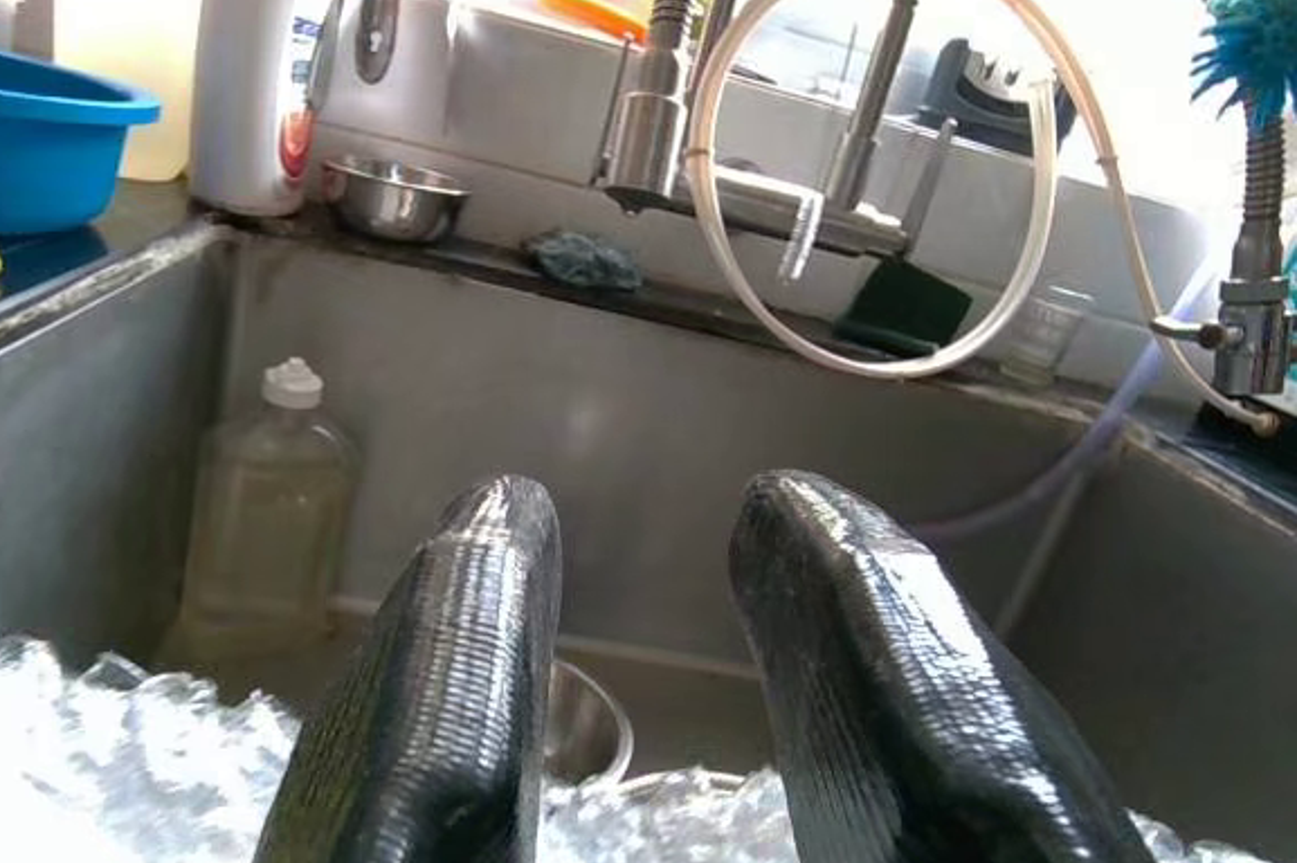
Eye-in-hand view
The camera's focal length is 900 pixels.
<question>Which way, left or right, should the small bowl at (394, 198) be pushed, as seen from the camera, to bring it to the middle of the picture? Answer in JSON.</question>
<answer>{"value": "right"}</answer>
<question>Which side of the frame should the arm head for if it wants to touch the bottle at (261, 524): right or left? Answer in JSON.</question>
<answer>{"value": "left"}</answer>
